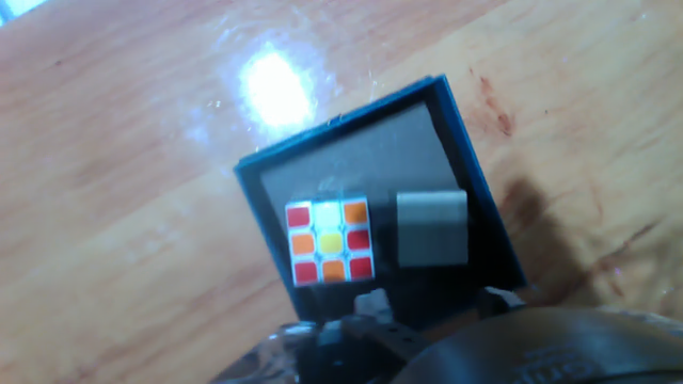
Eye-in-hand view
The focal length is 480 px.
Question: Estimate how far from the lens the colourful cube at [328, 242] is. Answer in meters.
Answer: Approx. 0.32 meters.

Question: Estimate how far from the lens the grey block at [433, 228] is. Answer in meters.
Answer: Approx. 0.33 meters.

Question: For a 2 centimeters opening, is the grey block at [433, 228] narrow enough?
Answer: No.

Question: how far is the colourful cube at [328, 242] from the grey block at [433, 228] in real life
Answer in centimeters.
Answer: Approx. 7 centimeters.

